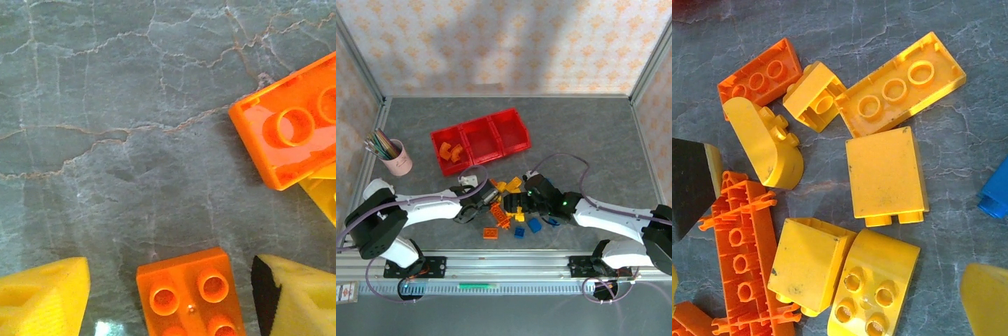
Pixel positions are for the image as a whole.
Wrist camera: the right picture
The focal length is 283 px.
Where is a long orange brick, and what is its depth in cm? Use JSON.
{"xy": [751, 267], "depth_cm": 16.6}
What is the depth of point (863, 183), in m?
0.133
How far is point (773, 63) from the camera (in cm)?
19.1
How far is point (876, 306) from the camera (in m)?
0.134
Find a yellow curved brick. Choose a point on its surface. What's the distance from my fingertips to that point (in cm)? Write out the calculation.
Where the fingertips would meet: pixel (819, 277), depth ≈ 9.3 cm
Yellow curved brick: pixel (874, 292), depth ≈ 13.5 cm
Ahead = object depth - fingertip depth = 13.5 - 9.3 = 4.2 cm
Right of the fingertips ≈ 2.6 cm
Down from the fingertips ≈ 2.3 cm
Distance = √(ahead² + right² + down²) = √(4.2² + 2.6² + 2.3²) = 5.4 cm
